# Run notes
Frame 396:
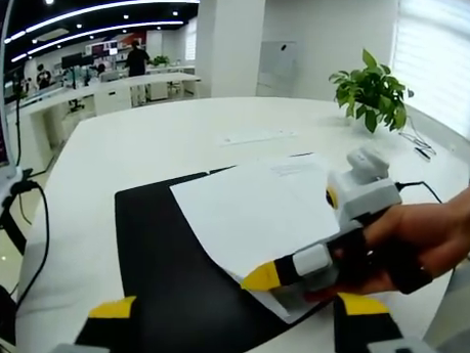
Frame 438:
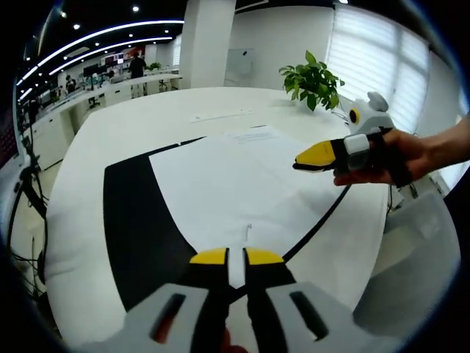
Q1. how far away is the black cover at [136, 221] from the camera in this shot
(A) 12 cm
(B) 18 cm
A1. (B)

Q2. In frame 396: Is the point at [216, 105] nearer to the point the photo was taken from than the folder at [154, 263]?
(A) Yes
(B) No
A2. (B)

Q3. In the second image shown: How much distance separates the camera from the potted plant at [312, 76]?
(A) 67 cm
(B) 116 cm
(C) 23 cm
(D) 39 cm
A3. (A)

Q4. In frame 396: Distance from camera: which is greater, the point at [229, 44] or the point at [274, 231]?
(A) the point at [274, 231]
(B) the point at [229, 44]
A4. (B)

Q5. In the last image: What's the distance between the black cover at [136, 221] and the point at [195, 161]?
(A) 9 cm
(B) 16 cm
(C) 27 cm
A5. (B)

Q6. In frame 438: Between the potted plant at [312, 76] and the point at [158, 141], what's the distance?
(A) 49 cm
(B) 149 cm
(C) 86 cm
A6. (C)

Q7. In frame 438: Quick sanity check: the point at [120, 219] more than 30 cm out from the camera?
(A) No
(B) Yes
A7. (A)

